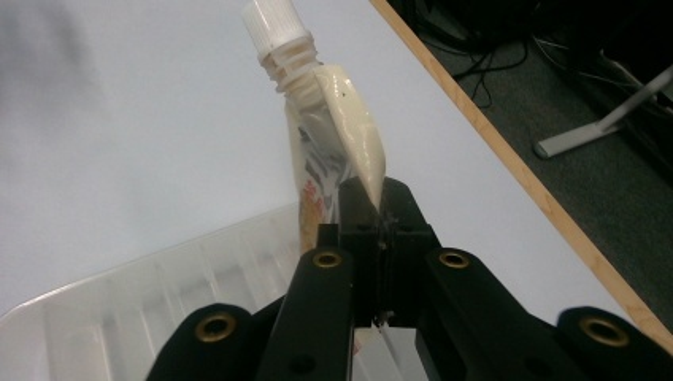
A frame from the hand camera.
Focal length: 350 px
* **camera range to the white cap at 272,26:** 11 centimeters
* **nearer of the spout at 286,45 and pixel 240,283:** the spout at 286,45
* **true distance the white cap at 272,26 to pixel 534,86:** 175 centimeters
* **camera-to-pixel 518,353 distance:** 5 centimeters
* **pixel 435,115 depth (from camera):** 40 centimeters
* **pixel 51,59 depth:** 34 centimeters
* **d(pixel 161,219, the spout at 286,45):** 22 centimeters
